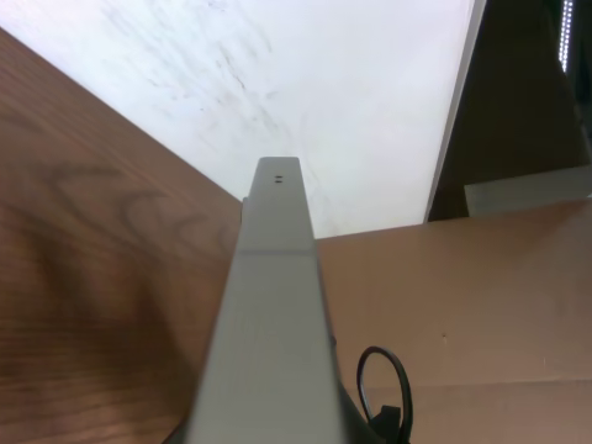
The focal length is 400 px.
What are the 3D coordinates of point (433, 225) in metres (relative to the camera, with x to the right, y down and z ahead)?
(0.374, 0.008, 1.110)

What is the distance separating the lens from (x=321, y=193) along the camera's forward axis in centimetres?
78.7

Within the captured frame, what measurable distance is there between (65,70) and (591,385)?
45.00 inches

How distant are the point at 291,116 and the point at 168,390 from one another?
1.149ft

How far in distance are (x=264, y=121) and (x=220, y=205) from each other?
0.23m

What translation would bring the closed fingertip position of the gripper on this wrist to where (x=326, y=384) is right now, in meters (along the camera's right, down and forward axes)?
(0.010, -0.007, -0.029)

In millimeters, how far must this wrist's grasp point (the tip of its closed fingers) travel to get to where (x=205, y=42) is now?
326

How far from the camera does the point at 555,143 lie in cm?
102.2

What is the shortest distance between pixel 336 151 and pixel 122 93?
1.004 ft

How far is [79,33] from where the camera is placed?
321 millimetres

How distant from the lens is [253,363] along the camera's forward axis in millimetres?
69

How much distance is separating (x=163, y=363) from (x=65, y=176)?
23.0 cm

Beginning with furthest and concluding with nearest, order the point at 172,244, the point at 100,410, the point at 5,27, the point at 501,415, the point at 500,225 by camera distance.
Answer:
the point at 500,225 > the point at 501,415 > the point at 172,244 > the point at 100,410 > the point at 5,27

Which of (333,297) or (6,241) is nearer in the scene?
(6,241)

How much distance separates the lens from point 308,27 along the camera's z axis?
34.6 cm

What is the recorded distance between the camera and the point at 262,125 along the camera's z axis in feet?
1.63

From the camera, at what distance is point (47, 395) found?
0.29 meters

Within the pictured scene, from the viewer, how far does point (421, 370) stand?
3.337ft

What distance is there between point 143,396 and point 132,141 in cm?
28.0

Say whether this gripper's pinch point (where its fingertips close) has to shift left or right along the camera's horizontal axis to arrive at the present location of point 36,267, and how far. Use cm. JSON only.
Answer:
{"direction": "left", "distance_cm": 19.6}

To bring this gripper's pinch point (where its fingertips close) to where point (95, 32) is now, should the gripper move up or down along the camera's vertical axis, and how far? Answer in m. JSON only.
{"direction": "up", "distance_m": 0.190}

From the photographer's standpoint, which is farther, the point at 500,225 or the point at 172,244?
the point at 500,225

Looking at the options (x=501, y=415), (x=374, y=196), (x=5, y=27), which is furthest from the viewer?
(x=501, y=415)

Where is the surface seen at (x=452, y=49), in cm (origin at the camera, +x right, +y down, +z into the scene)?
(15.1, -16.7, 39.4)

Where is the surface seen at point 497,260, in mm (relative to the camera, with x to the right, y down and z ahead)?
(509, 98, 1032)

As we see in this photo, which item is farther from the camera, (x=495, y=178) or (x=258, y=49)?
(x=495, y=178)

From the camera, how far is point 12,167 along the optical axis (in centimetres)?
29.4
